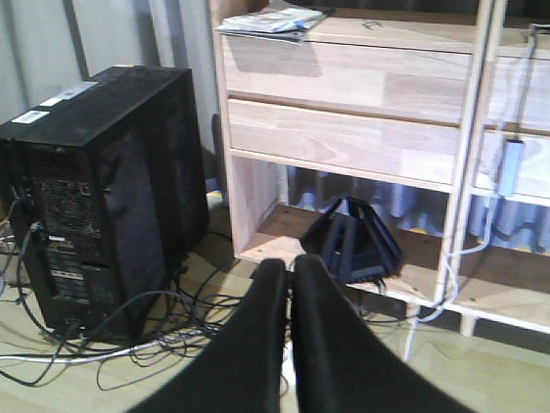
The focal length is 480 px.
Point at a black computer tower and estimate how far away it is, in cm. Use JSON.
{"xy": [98, 167], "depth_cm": 105.1}
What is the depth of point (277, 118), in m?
1.168
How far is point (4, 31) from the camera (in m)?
1.786
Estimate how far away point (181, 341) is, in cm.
129.4
